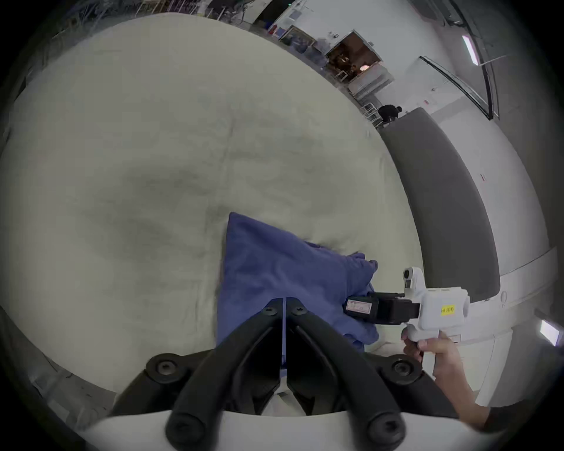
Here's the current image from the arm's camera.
[INFO] lens-to-spot at pixel (281,238) distance: 8 in
[INFO] lens-to-spot at pixel (421,212) distance: 32 in
[INFO] lens-to-spot at pixel (222,96) distance: 10 in
[INFO] lens-to-spot at pixel (210,121) distance: 9 in
[INFO] lens-to-spot at pixel (168,213) distance: 6 in
[INFO] lens-to-spot at pixel (144,222) distance: 5 in
